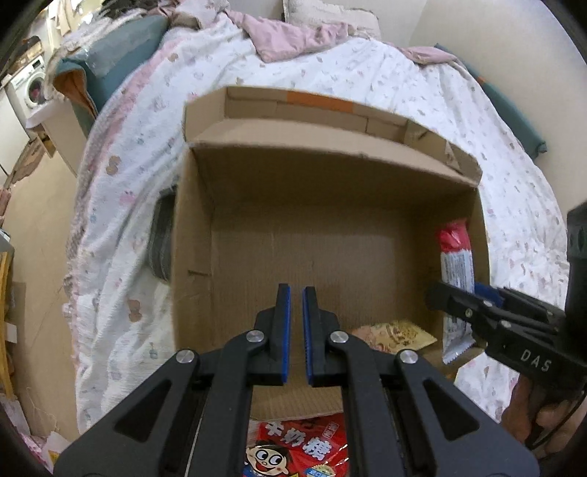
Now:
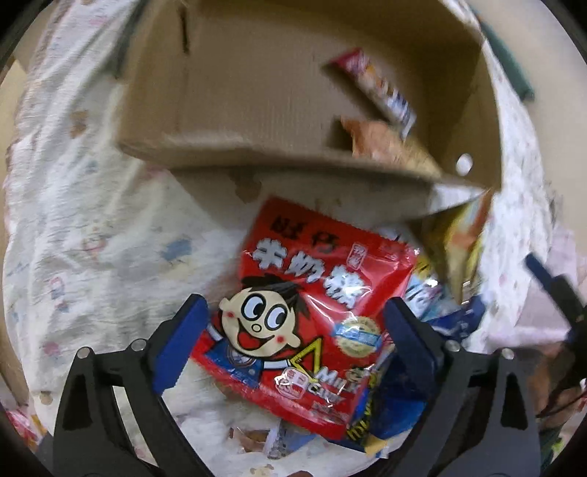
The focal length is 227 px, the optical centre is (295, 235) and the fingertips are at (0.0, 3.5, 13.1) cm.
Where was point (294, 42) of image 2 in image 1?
[294, 252]
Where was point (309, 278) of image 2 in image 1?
[293, 444]
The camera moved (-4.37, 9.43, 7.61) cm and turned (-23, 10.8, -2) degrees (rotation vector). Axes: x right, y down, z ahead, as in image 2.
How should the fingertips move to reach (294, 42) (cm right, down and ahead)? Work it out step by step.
Same point in image 1: (294, 252)
Lens distortion: too large to triangulate
Depth ≈ 14.5 cm
Right of the camera ≈ -0.1 cm
Down from the camera ≈ -17.0 cm
Offset = (right, down, depth) - fingertips = (-0.1, -17.0, 14.5) - (0.0, 3.5, 13.1) = (-0.1, -20.5, 1.4) cm
Between the fingers? no
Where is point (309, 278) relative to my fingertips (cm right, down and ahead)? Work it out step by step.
Same point in image 1: (293, 444)
Lens distortion: significant, but it mostly cancels in the depth
Without the rotation = (293, 444) rotated by (23, -10.8, 2) degrees = (250, 317)
Disparity in x = 250 - 309 = -59 px
Pixels from centre = 250 - 295 = -45 px
Depth = (focal length · move right - pixels from centre · move ahead) / disparity = (227 · (-4.37) - (-45) · 7.61) / (-59) = (-991.99 - (-342.45)) / (-59) = -649.54 / (-59) = 11.0 cm
Right of the camera = (x - centre x) · depth / focal length = (309 - 295) · 11.0 / 227 = 0.7 cm
Down from the camera = (y - centre y) · depth / focal length = (278 - 235) · 11.0 / 227 = 2.1 cm
Offset = (right, down, depth) - fingertips = (0.7, 2.1, 11.0) - (0.0, 3.5, 13.1) = (0.7, -1.4, -2.1) cm
Between the fingers? no
